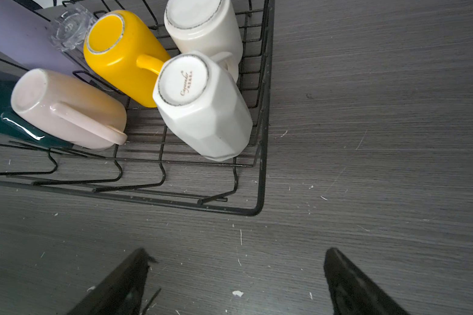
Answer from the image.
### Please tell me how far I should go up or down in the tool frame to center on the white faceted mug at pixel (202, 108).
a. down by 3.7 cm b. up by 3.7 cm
b.

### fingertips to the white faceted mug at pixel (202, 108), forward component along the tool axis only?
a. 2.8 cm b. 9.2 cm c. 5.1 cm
b.

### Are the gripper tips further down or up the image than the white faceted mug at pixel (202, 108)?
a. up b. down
b.

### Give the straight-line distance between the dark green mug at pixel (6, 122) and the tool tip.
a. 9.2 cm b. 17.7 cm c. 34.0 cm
c.

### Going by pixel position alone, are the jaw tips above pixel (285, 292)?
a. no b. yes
b.

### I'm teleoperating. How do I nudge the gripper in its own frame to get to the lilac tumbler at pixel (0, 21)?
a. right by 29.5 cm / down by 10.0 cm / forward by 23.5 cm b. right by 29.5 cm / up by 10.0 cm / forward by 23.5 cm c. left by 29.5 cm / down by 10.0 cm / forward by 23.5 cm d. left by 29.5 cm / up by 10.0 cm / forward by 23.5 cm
d.

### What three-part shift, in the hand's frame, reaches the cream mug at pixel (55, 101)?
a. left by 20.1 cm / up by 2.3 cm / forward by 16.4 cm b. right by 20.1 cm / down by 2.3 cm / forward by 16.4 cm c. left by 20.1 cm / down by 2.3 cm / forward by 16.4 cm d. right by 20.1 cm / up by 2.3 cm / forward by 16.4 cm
a.

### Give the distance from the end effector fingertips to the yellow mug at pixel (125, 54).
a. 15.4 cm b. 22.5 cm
b.

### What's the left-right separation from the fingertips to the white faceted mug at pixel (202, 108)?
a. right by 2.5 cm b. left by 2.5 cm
b.

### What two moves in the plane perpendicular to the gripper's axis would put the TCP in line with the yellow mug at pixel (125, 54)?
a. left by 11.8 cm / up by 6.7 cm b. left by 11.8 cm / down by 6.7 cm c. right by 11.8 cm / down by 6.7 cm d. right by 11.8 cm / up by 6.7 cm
a.

